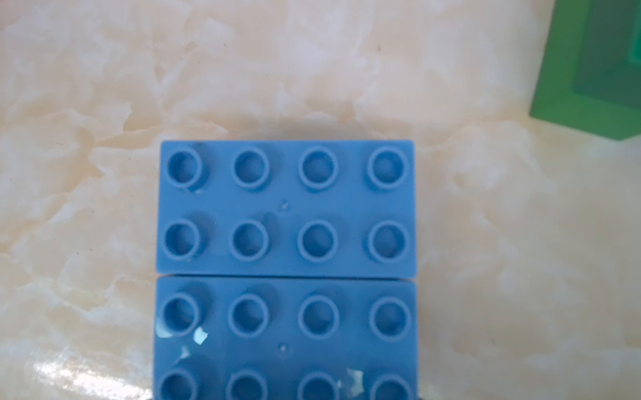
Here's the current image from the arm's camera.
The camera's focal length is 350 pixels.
(1) Give me the depth of the spot at pixel (438, 358). (Unit: centimeters) Answer in JSON.
Solution: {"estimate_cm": 12}
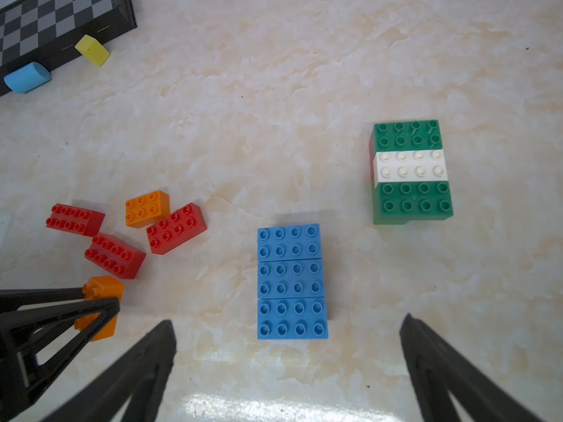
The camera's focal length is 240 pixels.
(2) Give me the depth of the spot at pixel (209, 89). (Unit: centimeters) Answer in JSON.
Solution: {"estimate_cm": 37}
